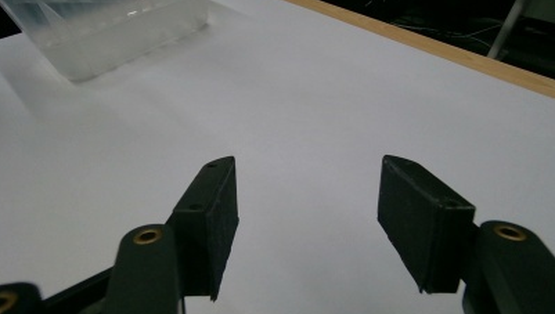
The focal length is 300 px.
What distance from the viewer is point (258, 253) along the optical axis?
8.49 inches

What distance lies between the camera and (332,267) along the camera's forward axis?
20.7 cm

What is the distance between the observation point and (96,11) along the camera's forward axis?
13.88 inches

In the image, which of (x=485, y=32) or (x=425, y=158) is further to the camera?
(x=485, y=32)

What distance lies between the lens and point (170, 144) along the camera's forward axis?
292mm

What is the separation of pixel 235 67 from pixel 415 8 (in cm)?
202.9

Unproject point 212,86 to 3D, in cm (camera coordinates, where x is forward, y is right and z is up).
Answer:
(35.2, -7.5, 8.2)

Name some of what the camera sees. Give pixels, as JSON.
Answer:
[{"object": "clear box", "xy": [121, 26]}]

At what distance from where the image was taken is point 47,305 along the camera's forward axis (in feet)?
0.194

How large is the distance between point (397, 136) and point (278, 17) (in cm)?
28.7

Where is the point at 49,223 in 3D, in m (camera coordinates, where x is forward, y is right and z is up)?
(0.240, -0.181, -0.053)

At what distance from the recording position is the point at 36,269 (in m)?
0.216

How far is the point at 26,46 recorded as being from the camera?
43.4cm

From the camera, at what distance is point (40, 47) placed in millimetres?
336

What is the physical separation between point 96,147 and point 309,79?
0.236m

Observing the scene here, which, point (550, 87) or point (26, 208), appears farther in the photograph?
point (550, 87)

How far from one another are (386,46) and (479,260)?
0.383 metres

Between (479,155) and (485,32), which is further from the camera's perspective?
(485,32)
